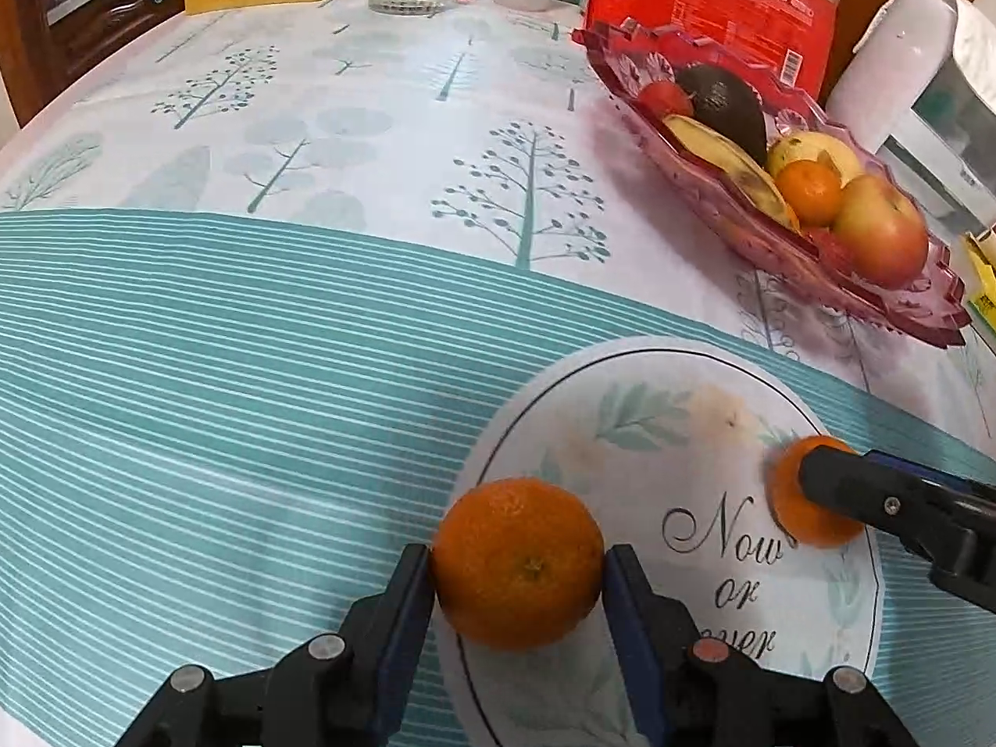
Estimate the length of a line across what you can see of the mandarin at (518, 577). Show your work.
Actual size: about 4.4 cm
Endpoints: (518, 477), (518, 652)
Size in the image = 652 - 477 = 175 px
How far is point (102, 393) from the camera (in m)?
0.13
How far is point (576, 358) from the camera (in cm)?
18.1
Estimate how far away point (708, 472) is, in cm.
17.5
